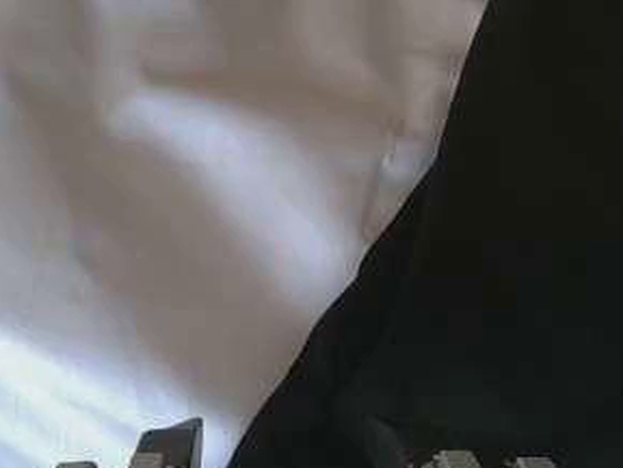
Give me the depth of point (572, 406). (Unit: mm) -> approx. 242 mm
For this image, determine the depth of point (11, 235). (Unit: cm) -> approx. 25.9 cm
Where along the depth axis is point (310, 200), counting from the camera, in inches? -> approx. 11.2 in
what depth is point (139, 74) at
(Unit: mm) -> approx. 310 mm
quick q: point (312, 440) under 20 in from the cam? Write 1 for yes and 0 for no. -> 1
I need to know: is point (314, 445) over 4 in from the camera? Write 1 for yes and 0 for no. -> 1
